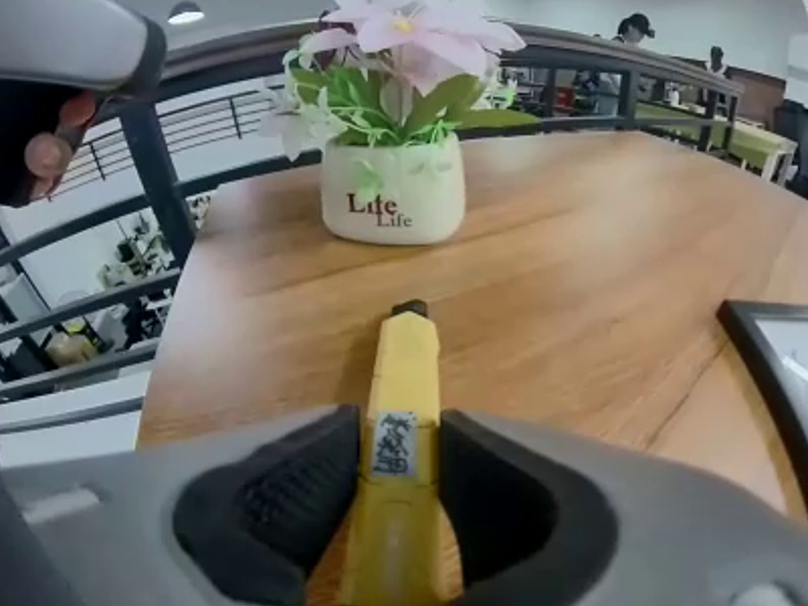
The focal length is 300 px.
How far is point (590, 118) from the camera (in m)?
0.776
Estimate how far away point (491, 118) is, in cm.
20.4
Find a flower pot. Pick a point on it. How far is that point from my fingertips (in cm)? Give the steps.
Where the fingertips would meet: pixel (376, 403), depth ≈ 10.7 cm
Flower pot: pixel (382, 196), depth ≈ 22.8 cm
Forward = object depth - fingertip depth = 22.8 - 10.7 = 12.1 cm
Right of the fingertips ≈ -0.3 cm
Down from the fingertips ≈ -10.1 cm
Total distance = √(forward² + right² + down²) = √(12.1² + (-0.3)² + (-10.1)²) = 15.8 cm
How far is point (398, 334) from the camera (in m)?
0.145
